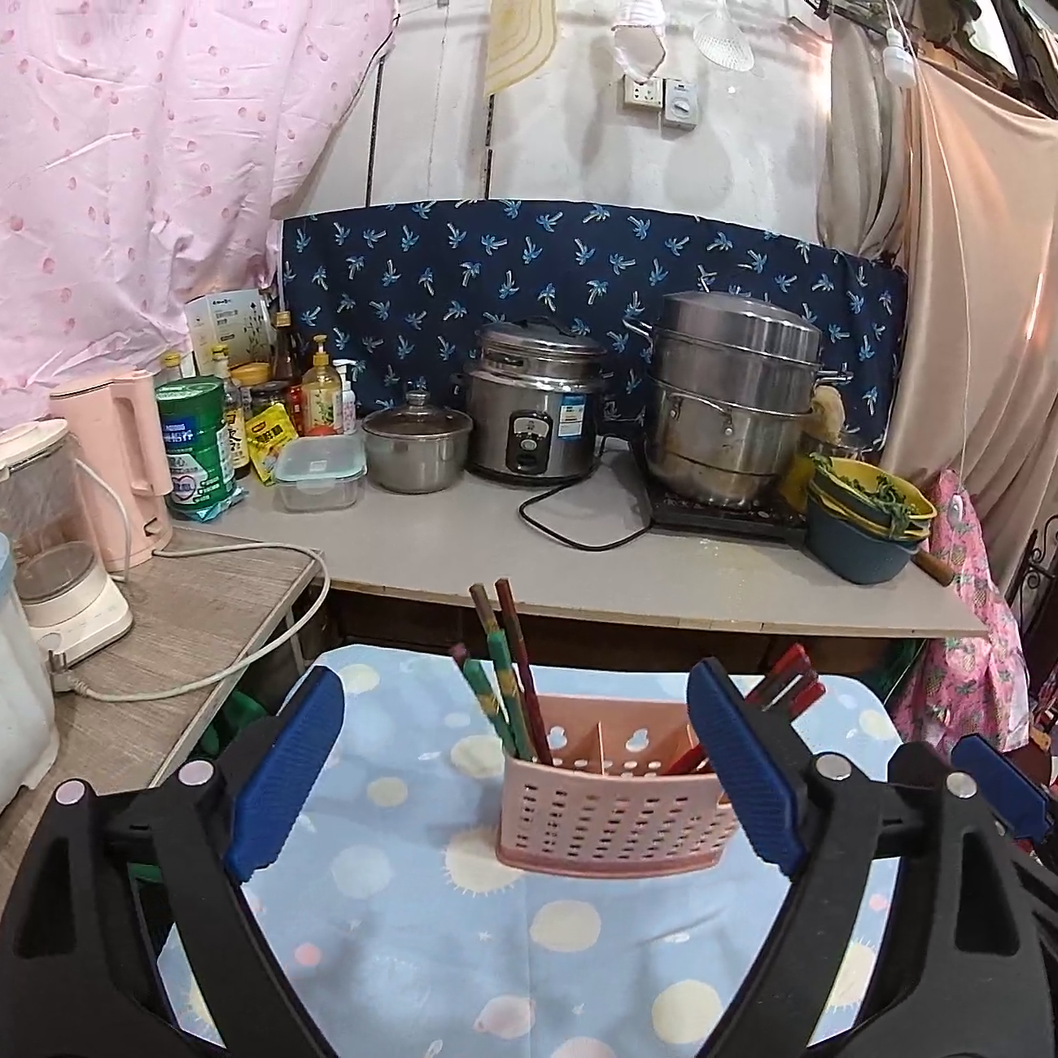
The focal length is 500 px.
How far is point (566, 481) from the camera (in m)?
0.872
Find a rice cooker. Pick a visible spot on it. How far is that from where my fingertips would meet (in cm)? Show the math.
Where the fingertips would meet: pixel (510, 658), depth ≈ 13.1 cm
Rice cooker: pixel (535, 380), depth ≈ 77.5 cm
Forward = object depth − fingertip depth = 77.5 − 13.1 = 64.4 cm
Right of the fingertips ≈ 3.7 cm
Down from the fingertips ≈ -27.0 cm
Distance = √(forward² + right² + down²) = √(64.4² + 3.7² + (-27.0)²) = 69.9 cm
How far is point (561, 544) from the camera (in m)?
0.709
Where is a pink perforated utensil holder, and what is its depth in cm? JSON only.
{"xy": [602, 813], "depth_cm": 27.5}
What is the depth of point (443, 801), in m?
0.376
